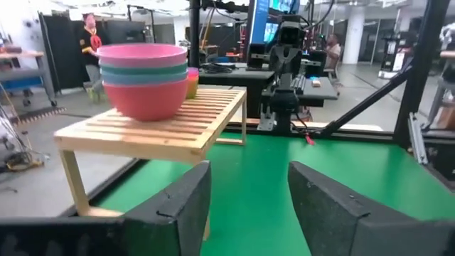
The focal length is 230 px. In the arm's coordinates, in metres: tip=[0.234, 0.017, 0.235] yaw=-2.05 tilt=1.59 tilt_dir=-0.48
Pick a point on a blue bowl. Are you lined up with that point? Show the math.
Blue bowl: at (112, 78)
Going straight down, the gripper lands: below the picture
Offset right in the picture ≈ -0.189 m
Offset up in the picture ≈ 0.256 m
Picture right, in the arm's axes = (cos(yaw), sin(yaw)) = (cos(-2.05), sin(-2.05)) = (-0.461, -0.887)
Picture up, in the arm's axes = (-sin(yaw), cos(yaw)) = (0.887, -0.461)
Move = offset right * picture right + offset up * picture up = -0.189 * (-0.461, -0.887) + 0.256 * (0.887, -0.461) = (0.314, 0.050) m
New position = tip + move = (0.234, 0.017) + (0.314, 0.050) = (0.548, 0.067) m
Distance to move = sqrt(0.314^2 + 0.050^2) = 0.318 m
Lined up (within 0.02 m)? 0.318 >= 0.02, so no
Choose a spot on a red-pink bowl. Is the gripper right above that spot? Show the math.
Red-pink bowl: at (147, 103)
Going straight down, the gripper lands: below the picture
Offset right in the picture ≈ -0.142 m
Offset up in the picture ≈ 0.263 m
Picture right, in the arm's axes = (cos(yaw), sin(yaw)) = (cos(-2.05), sin(-2.05)) = (-0.461, -0.887)
Picture up, in the arm's axes = (-sin(yaw), cos(yaw)) = (0.887, -0.461)
Move = offset right * picture right + offset up * picture up = -0.142 * (-0.461, -0.887) + 0.263 * (0.887, -0.461) = (0.299, 0.005) m
New position = tip + move = (0.234, 0.017) + (0.299, 0.005) = (0.533, 0.022) m
Distance to move = sqrt(0.299^2 + 0.005^2) = 0.299 m
Lined up (within 0.02 m)? 0.299 >= 0.02, so no
